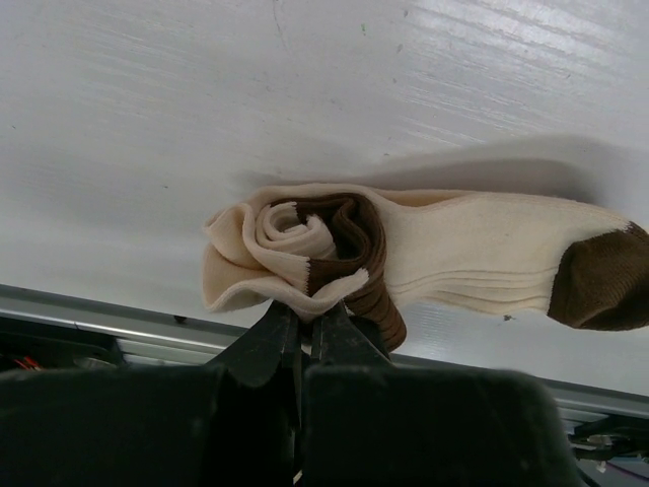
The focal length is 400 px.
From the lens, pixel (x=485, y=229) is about 6 inches away.
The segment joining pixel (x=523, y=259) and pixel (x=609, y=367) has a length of 7 inches.
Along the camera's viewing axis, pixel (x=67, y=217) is 7 inches out.
